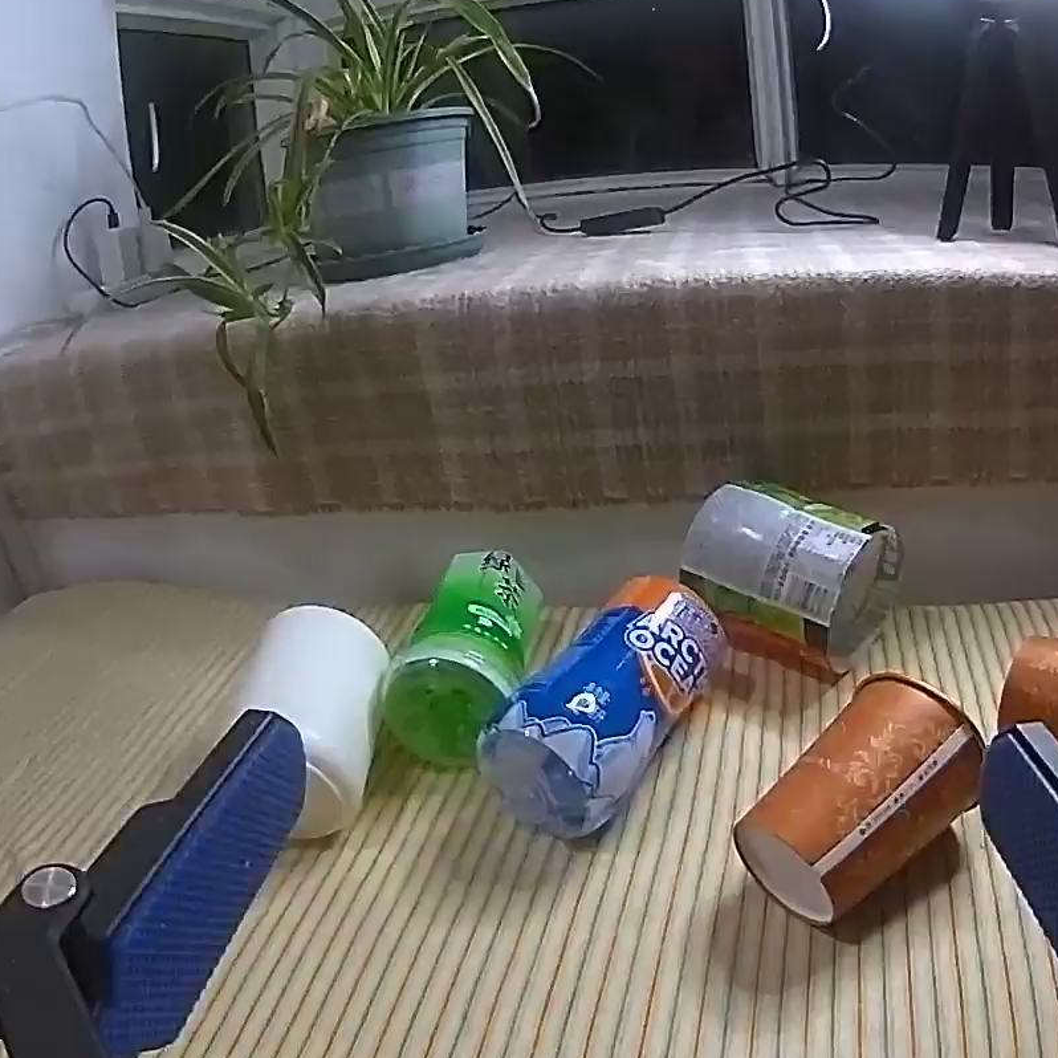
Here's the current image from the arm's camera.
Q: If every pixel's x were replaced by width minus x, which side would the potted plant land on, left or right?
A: Right.
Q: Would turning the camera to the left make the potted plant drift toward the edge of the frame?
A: No.
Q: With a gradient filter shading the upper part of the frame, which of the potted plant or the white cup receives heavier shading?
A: The potted plant.
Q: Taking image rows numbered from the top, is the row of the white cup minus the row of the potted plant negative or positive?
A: Positive.
